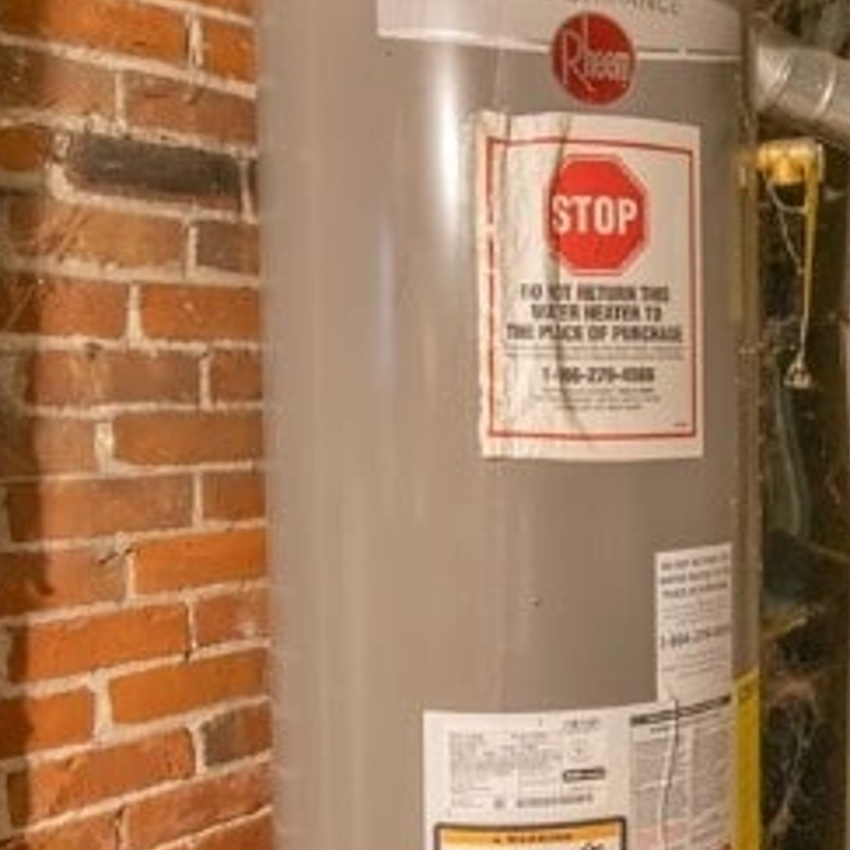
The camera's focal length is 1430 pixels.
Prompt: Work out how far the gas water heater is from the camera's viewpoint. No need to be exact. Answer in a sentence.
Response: The depth is 1.14 m.

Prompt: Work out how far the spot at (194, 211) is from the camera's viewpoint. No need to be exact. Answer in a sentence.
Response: The depth is 1.51 m.

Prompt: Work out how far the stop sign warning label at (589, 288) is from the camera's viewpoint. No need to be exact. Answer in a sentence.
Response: The depth is 1.12 m.

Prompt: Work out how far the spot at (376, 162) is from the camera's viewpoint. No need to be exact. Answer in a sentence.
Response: The depth is 1.13 m.

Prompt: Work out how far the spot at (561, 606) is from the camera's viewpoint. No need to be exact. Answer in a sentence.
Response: The depth is 1.14 m.

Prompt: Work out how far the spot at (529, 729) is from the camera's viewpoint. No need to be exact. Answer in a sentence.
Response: The depth is 1.14 m.

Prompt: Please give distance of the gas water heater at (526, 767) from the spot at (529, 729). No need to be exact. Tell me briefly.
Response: Best guess: 0.03 m.

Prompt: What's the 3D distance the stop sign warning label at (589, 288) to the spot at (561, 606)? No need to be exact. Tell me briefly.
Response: Straight line: 0.25 m.

